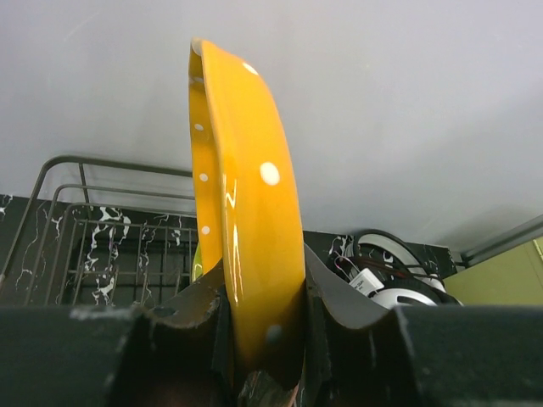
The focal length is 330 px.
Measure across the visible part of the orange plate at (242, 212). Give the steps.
Actual size: about 10.0 cm
Edge pixels: (233, 55), (263, 367)
Size in the image = sqrt((263 - 233)^2 + (367 - 55)^2) = 313 px
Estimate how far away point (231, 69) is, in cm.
10.8
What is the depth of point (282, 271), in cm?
9.5
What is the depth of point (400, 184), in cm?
43.5
